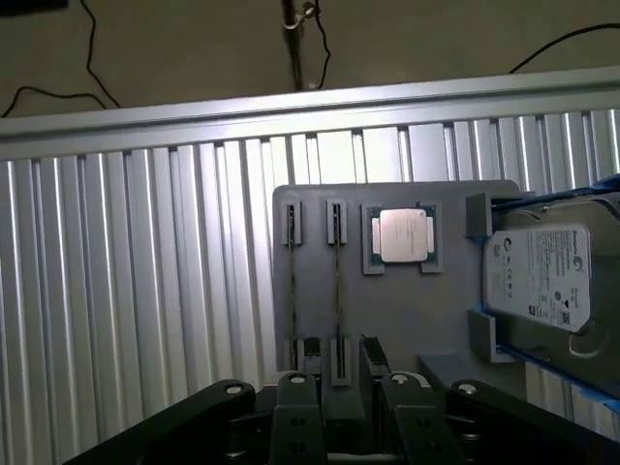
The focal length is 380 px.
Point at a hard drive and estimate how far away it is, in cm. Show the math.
Position in the image: (552, 252)
Edge pixels: (552, 200), (552, 368)
Span in the image = 368 - 200 = 168 px
True span ≈ 10.1 cm
Distance from the camera = focal length × true span / span in the image = 380 × 10.1 / 168 = 22.8 cm
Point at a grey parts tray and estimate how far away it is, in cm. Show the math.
Position in the image: (412, 305)
Edge pixels: (274, 290), (482, 286)
Span in the image = √((482 - 274)² + (290 - 286)²) = 208 px
True span ≈ 17.3 cm
Distance from the camera = focal length × true span / span in the image = 380 × 17.3 / 208 = 31.6 cm
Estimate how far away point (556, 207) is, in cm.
21.8
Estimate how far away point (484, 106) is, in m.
0.329
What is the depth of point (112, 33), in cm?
118.8
